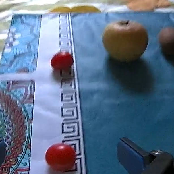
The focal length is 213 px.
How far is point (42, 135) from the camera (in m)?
0.254
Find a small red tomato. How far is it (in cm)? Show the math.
Pixel: (60, 157)
Opposite edges: (44, 157), (76, 157)
Span in pixels = 76 - 44 = 32 px
True span ~ 3.3 cm
Distance = focal length * true span / span in pixels = 213 * 3.3 / 32 = 22.0 cm
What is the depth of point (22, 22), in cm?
42.2
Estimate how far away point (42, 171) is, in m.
0.224
